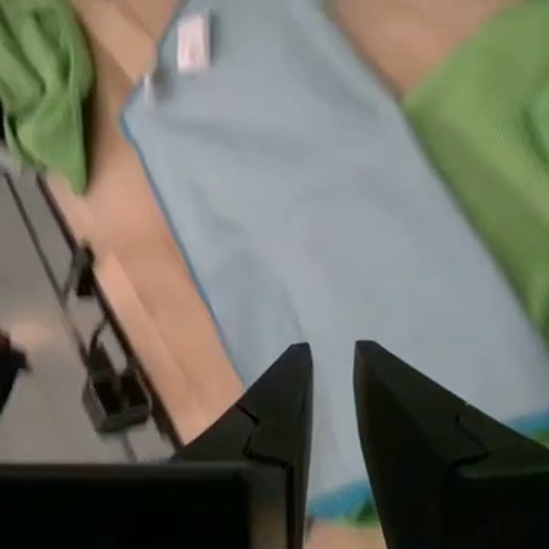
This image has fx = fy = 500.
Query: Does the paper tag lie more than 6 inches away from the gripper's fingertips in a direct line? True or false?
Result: True
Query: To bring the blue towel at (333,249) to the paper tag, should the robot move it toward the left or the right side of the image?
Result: Left
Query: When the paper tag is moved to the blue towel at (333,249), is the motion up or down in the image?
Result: Down
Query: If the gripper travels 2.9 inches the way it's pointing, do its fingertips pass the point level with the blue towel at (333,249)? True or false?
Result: False
